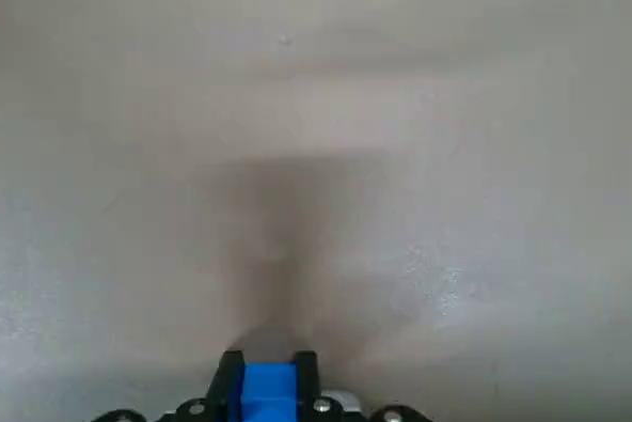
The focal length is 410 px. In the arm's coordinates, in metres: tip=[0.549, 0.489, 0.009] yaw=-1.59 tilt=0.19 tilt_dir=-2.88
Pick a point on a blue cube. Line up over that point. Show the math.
Blue cube: pixel (266, 402)
Going straight down, the gripper lands at: (274, 368)
Error right in the picture ≈ -0.003 m
Error up in the picture ≈ 0.006 m (measured in the arm's xy plane; from this camera angle, the point appears below the landing spot)
Picture right, in the arm's axes = (cos(yaw), sin(yaw)) = (cos(-1.59), sin(-1.59)) = (-0.019, -1.000)
Picture up, in the arm's axes = (-sin(yaw), cos(yaw)) = (1.000, -0.019)
Move = error right × picture right + error up × picture up = -0.003 × (-0.019, -1.000) + 0.006 × (1.000, -0.019) = (0.006, 0.003) m
Goal = tip + move = (0.549, 0.489) + (0.006, 0.003) = (0.555, 0.492) m
Distance to move = √(0.006² + 0.003²) = 0.007 m
Lined up already (within 0.02 m)? 0.007 < 0.02, so yes
